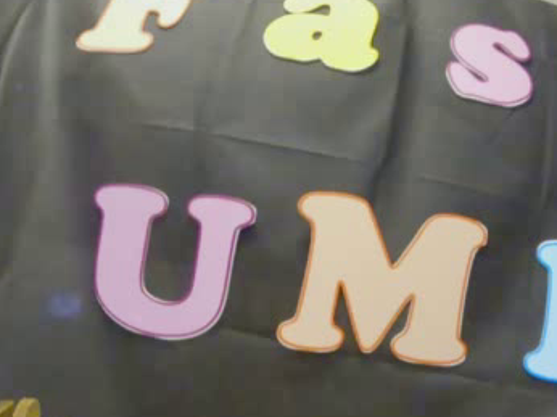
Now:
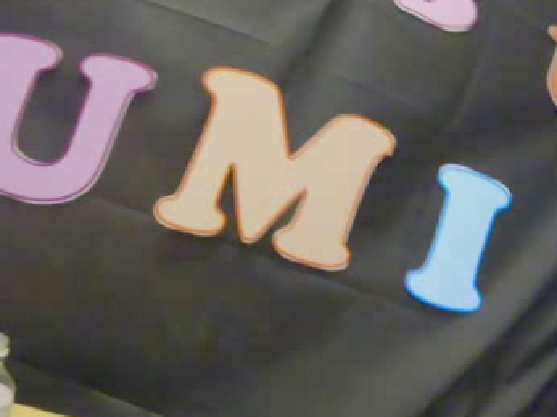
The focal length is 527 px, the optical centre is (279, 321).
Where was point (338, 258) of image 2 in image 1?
[456, 353]
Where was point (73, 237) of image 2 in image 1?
[208, 366]
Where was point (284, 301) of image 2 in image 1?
[410, 400]
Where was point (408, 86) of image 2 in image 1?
[487, 172]
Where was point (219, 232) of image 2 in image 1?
[340, 346]
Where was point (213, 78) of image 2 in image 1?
[307, 203]
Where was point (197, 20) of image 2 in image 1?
[280, 148]
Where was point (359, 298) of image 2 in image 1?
[482, 387]
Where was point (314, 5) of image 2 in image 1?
[381, 113]
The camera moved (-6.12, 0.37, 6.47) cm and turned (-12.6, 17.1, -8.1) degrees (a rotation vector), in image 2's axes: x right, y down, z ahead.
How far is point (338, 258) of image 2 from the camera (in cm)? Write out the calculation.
In image 1: (456, 353)
Lens distortion: too large to triangulate
Depth ~ 94.2 cm
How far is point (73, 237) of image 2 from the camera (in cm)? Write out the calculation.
In image 1: (208, 366)
Lens distortion: too large to triangulate
Depth ~ 82.9 cm
